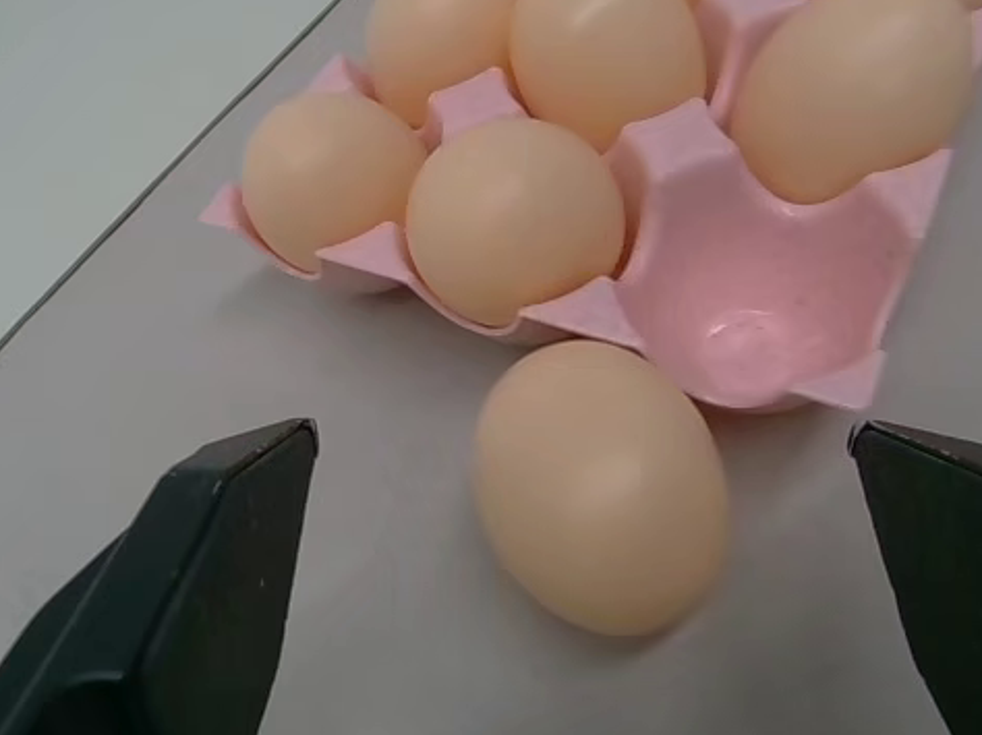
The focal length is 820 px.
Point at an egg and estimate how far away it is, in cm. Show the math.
Pixel: (854, 92)
Endpoints: (812, 1), (895, 166)
Size in pixels = √((895 − 812)² + (166 − 1)²) = 185 px
True size ≈ 3.5 cm
Depth = focal length × true size ÷ size in pixels = 820 × 3.5 ÷ 185 = 15.5 cm
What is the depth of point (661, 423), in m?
0.12
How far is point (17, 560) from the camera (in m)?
0.16
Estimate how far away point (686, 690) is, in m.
0.12
